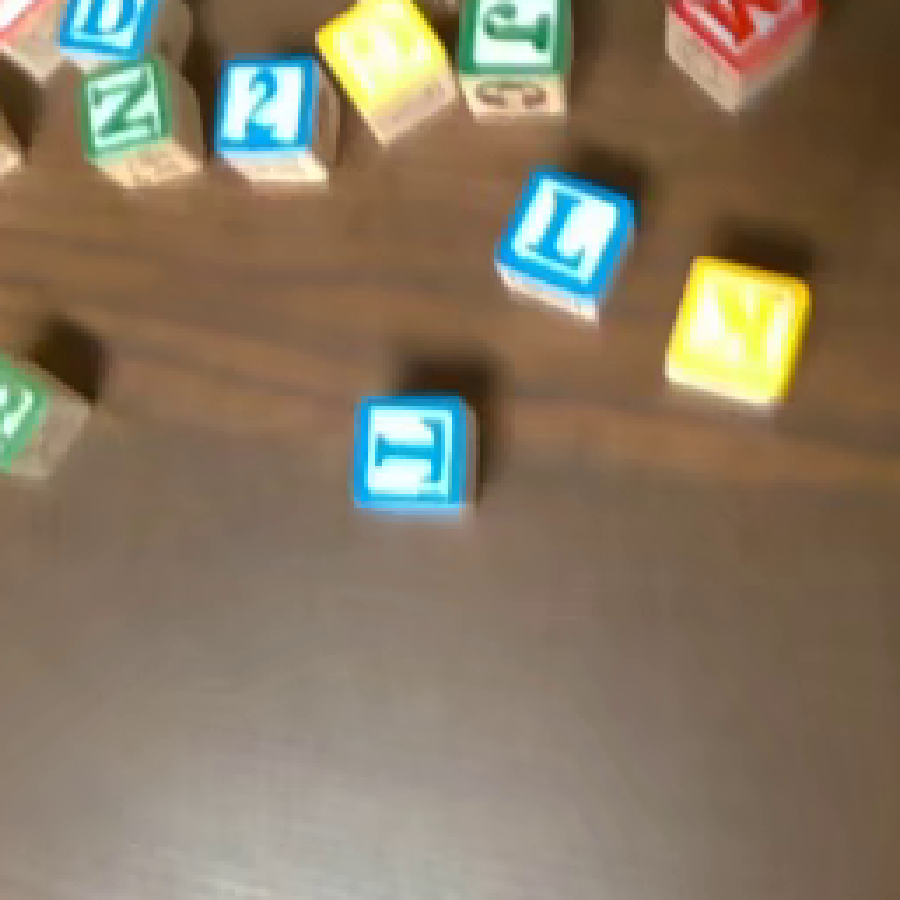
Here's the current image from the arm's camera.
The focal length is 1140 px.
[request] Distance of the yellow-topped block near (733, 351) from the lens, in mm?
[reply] Roughly 295 millimeters.
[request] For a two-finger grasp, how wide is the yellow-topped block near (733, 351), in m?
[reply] I'd say 0.030 meters.
